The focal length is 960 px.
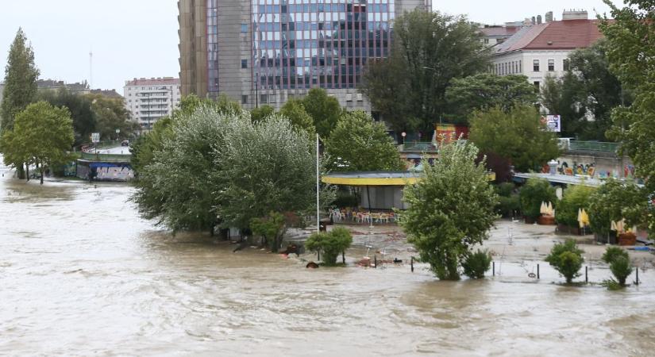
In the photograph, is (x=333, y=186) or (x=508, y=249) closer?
(x=508, y=249)

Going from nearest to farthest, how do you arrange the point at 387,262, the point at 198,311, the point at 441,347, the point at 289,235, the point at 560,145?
1. the point at 441,347
2. the point at 198,311
3. the point at 387,262
4. the point at 289,235
5. the point at 560,145

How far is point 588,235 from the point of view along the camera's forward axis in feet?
172

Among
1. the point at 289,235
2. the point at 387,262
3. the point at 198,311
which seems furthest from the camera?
the point at 289,235

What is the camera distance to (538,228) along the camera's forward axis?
189 feet

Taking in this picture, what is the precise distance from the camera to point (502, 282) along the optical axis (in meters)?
38.3

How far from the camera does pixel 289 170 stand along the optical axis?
53156 millimetres

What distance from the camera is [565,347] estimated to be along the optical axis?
28250 mm

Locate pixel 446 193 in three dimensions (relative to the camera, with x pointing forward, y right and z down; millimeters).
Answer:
(38781, 4826, 627)

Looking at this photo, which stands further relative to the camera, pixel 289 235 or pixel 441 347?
pixel 289 235

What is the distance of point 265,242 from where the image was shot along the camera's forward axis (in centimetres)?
5362

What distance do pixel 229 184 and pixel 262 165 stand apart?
2425 mm

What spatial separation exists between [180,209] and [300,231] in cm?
855

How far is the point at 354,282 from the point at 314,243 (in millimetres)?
5265

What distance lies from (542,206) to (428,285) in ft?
75.3

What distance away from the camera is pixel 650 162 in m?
33.1

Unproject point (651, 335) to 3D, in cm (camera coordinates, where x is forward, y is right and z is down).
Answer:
(2931, 992, 480)

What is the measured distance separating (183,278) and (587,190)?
896 inches

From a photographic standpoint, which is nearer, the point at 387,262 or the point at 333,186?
the point at 387,262

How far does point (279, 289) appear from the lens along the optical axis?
38.8 metres

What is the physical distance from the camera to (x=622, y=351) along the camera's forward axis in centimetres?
2778

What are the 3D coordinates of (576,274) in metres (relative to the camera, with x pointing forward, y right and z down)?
(37.31, 9.69, 3.73)

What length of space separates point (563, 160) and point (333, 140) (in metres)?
19.1
